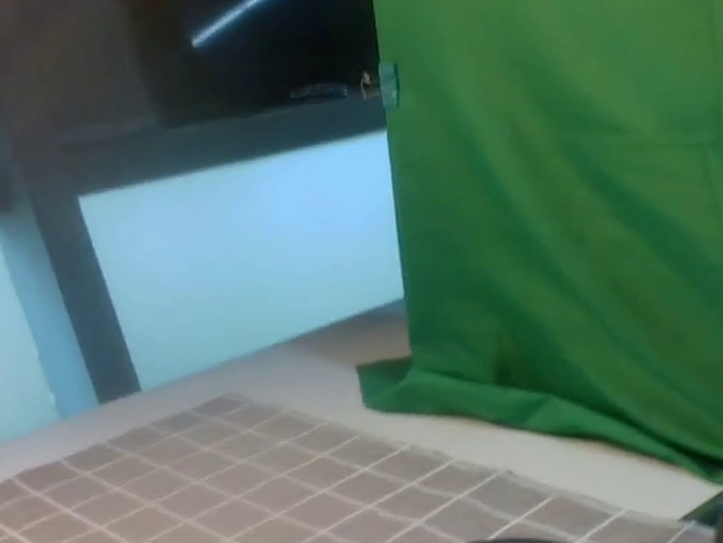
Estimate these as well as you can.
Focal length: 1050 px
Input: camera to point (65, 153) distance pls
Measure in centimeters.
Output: 136.7 cm.
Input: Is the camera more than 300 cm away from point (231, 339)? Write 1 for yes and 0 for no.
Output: 0
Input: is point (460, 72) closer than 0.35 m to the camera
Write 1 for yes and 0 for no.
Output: 0
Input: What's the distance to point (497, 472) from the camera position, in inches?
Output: 27.4 in.
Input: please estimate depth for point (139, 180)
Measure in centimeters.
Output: 143.1 cm.
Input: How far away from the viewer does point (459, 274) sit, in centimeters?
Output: 81.8 cm.
